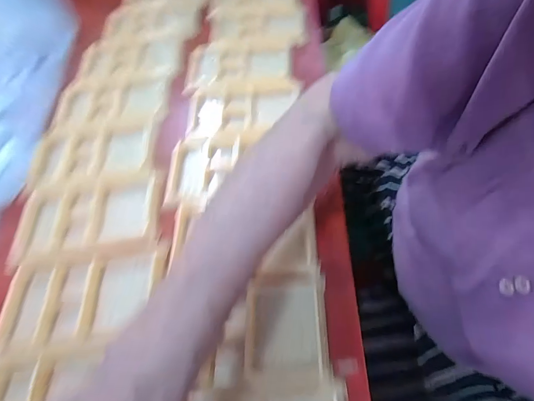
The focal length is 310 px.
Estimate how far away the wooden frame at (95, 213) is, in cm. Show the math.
Opposite edges: (16, 231), (162, 200)
True size: about 15.1 cm
Size in the image = sqrt((162 - 16)^2 + (231 - 200)^2) = 149 px
Depth = focal length * true size / size in the image = 310 * 15.1 / 149 = 31.4 cm
